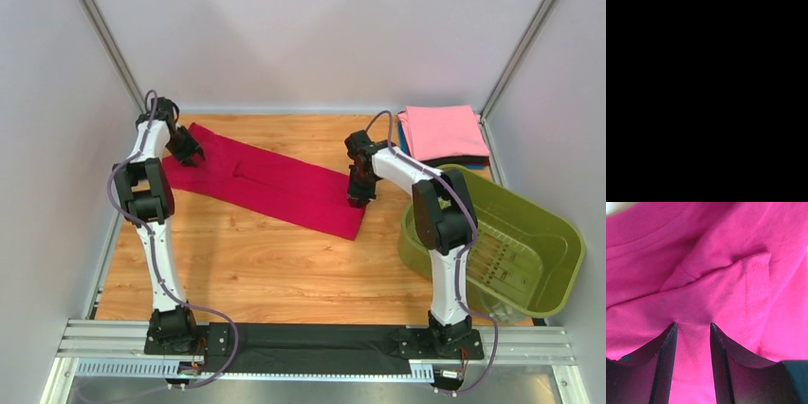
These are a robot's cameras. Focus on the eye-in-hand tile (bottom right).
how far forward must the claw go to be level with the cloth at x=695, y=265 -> around 0.021 meters
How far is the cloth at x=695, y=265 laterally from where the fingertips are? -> right by 0.002 meters
